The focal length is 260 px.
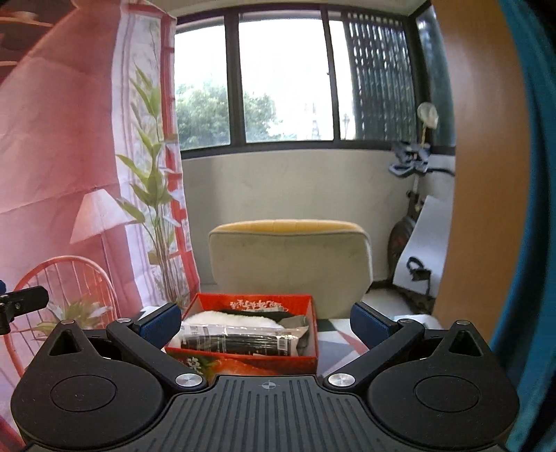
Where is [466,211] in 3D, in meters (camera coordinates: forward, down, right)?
(0.530, -0.083, 0.526)

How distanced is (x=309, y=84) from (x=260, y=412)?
2084mm

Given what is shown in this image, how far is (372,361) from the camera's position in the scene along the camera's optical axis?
6.5 centimetres

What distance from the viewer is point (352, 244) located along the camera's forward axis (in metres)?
0.595

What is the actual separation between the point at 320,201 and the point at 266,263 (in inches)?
50.64

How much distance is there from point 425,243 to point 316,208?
836mm

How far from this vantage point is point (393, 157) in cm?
169.2

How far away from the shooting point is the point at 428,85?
58.97 inches

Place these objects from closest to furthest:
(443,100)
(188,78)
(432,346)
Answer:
(432,346)
(443,100)
(188,78)

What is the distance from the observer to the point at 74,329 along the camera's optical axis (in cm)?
7.0

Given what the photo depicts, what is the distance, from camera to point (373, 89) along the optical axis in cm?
166.4

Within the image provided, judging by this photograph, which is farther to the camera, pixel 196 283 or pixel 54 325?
pixel 196 283

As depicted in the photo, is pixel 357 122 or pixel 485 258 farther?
pixel 357 122

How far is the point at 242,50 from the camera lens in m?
1.612

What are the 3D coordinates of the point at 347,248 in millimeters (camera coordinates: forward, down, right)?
(603, 12, 193)

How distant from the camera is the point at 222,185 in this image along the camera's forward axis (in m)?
1.825

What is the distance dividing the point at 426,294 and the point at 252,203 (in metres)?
1.292

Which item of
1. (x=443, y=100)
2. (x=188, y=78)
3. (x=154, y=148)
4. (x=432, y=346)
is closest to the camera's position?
(x=432, y=346)

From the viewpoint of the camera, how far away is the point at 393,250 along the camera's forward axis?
5.521ft

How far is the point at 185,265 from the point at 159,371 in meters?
1.105

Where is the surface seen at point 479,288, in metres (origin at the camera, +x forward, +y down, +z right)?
(0.473, 0.110, 0.524)

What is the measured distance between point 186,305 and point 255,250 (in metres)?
0.629
